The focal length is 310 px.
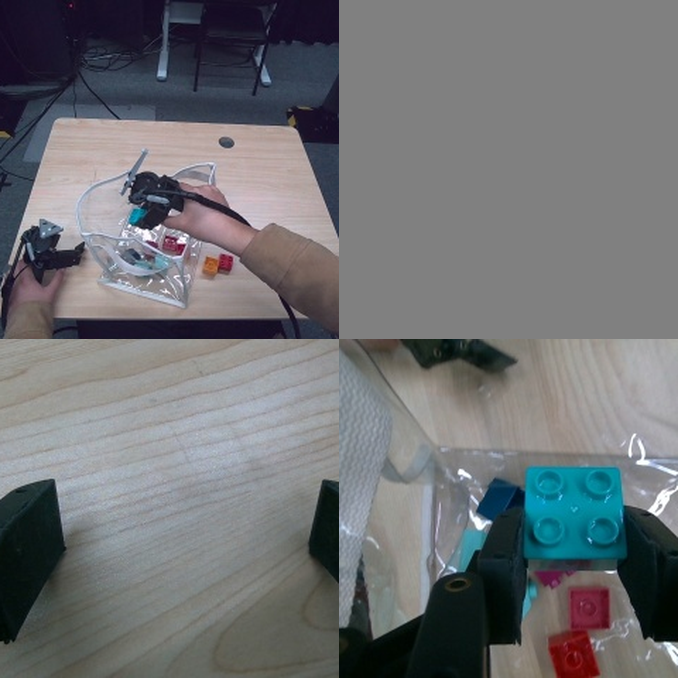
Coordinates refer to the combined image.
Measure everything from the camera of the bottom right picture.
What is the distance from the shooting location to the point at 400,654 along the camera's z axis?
6.6 centimetres

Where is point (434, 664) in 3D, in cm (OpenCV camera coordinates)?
(-1.2, 2.5, 5.0)

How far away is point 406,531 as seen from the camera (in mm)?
259

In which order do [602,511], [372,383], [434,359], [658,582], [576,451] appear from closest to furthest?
[658,582]
[602,511]
[372,383]
[434,359]
[576,451]

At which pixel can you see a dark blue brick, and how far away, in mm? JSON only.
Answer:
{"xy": [497, 494], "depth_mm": 230}

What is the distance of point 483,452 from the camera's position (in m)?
0.256

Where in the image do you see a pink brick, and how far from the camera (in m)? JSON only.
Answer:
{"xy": [589, 608], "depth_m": 0.231}

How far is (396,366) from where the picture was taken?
0.269 metres

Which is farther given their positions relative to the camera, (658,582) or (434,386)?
(434,386)

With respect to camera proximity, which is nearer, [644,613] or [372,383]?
[644,613]

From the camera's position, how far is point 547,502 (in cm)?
10.6

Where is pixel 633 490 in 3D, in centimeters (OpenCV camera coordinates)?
(10.3, -1.5, 24.3)

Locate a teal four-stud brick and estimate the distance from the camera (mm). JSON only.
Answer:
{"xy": [574, 514], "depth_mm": 101}

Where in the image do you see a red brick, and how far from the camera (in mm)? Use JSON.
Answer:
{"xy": [572, 654], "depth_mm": 221}

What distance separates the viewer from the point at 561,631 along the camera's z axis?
241 mm

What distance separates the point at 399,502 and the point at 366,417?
0.149m

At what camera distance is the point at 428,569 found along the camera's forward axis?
9.95 inches

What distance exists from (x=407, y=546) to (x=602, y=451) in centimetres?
17.6

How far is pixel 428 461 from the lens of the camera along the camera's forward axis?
0.825ft

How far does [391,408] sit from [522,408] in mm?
145

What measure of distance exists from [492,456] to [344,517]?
0.477ft
